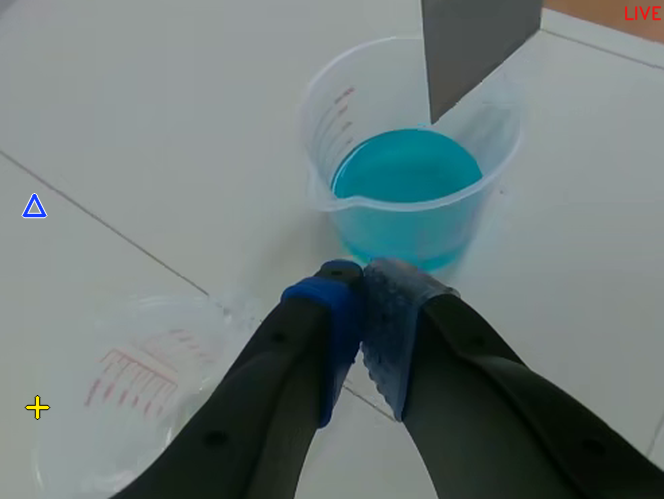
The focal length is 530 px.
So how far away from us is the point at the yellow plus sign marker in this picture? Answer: About 283 mm from the camera.
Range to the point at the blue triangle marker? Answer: It's about 344 mm away.
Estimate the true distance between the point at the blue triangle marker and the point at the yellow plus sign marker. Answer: Roughly 136 mm.
